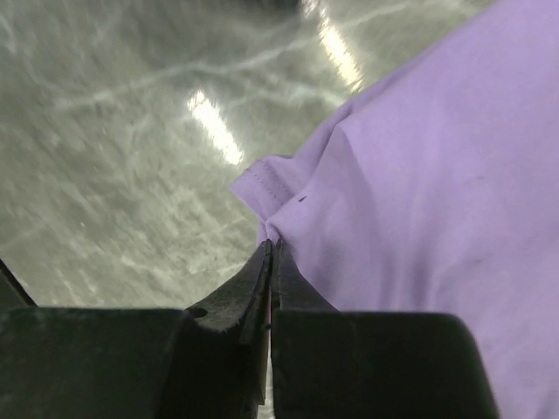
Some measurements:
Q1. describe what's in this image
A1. A wrist-camera view of dark gripper fingers at the edge of a light purple piece of fabric with a stitched hem, lying on a shiny grey marbled surface.

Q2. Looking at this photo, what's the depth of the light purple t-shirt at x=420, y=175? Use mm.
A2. 186 mm.

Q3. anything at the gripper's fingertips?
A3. the edge of a purple cloth

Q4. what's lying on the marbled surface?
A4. light purple fabric

